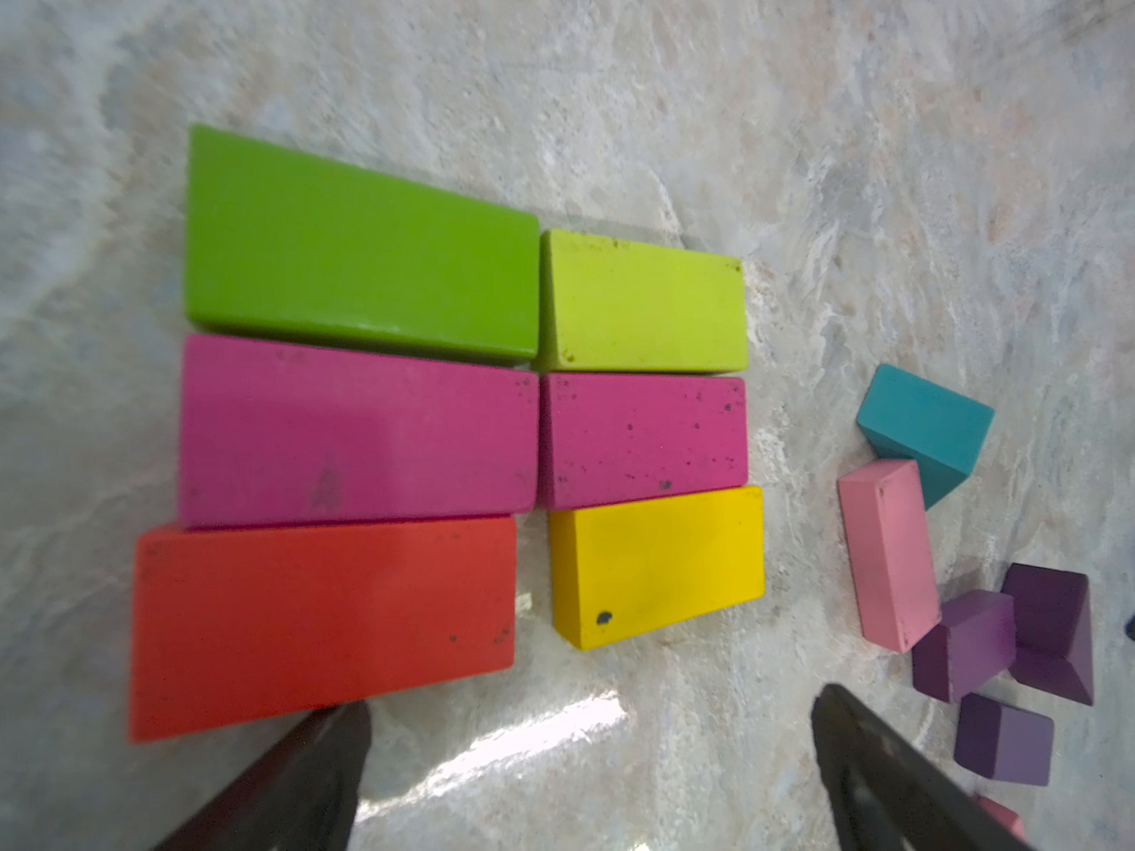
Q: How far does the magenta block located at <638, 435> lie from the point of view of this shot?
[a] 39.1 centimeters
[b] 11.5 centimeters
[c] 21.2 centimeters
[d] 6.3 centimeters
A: [b] 11.5 centimeters
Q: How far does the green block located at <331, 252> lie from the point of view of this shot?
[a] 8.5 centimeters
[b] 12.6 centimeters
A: [a] 8.5 centimeters
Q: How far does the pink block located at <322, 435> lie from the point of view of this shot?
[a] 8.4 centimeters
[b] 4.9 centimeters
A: [a] 8.4 centimeters
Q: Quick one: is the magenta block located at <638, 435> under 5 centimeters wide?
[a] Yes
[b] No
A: [a] Yes
